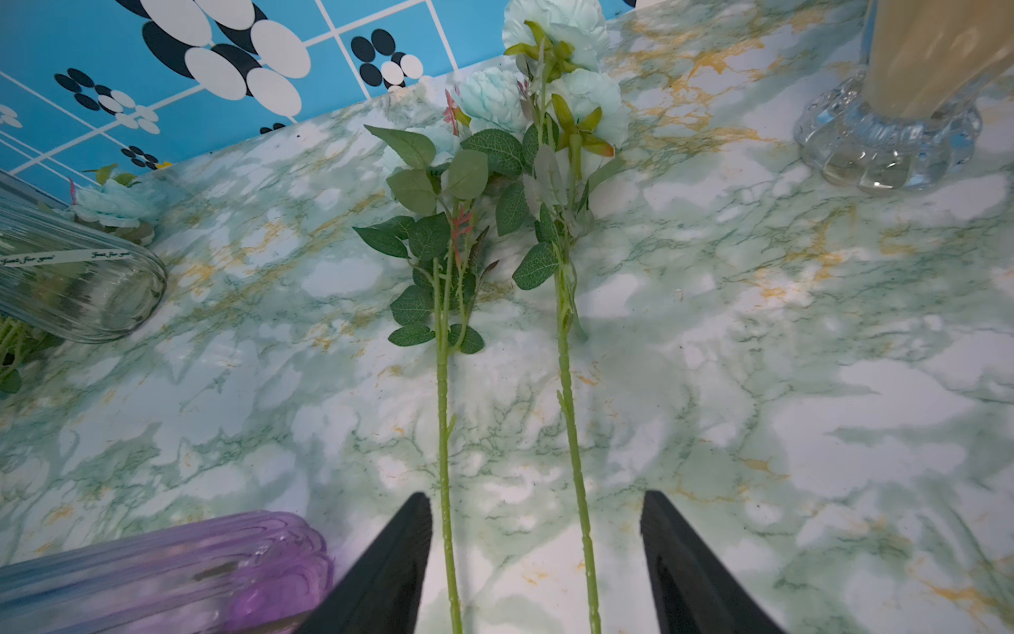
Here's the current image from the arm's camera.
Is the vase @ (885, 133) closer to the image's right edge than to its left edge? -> yes
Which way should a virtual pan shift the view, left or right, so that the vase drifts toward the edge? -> left
